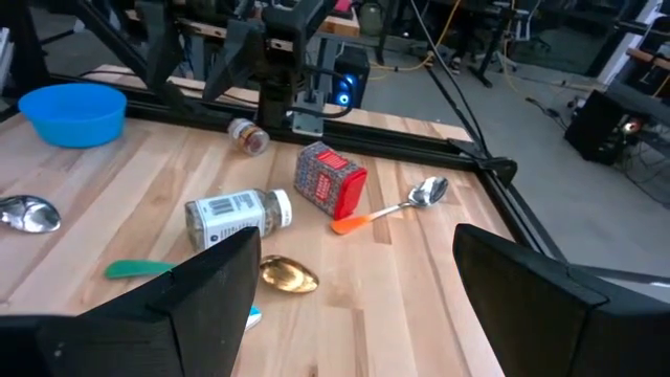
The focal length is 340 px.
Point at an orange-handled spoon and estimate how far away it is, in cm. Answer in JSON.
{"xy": [429, 192], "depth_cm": 48.8}
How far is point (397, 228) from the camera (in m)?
0.449
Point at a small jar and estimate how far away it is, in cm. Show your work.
Pixel: (228, 213)
Endpoints: (188, 228), (290, 204)
Size in pixels = √((290 − 188)² + (228 − 204)²) = 105 px
Real size ≈ 10.8 cm
Depth = focal length × real size ÷ size in pixels = 340 × 10.8 ÷ 105 = 35.0 cm
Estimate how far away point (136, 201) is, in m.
0.398
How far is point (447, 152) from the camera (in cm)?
63.3
